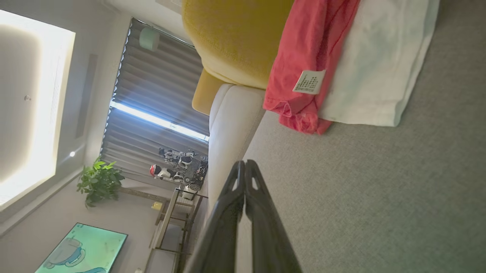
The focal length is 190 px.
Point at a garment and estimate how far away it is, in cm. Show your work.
Pixel: (388, 38)
Edge pixels: (343, 45), (418, 73)
Apparent span = sqrt((418 - 343)^2 + (73 - 45)^2) = 80 px
Physical span ≈ 6.8 cm
Depth = focal length * physical span / apparent span = 190 * 6.8 / 80 = 16.1 cm
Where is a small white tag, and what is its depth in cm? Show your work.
Pixel: (308, 85)
Edge pixels: (307, 93), (310, 70)
Apparent span = sqrt((310 - 307)^2 + (93 - 70)^2) = 23 px
Physical span ≈ 2.3 cm
Depth = focal length * physical span / apparent span = 190 * 2.3 / 23 = 19.0 cm
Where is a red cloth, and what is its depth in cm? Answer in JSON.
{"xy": [319, 21], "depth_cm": 17.4}
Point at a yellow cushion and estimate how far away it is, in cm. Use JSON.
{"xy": [233, 27], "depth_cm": 49.1}
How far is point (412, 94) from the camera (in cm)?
13.9
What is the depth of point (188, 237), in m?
2.792
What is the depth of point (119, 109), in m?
3.531
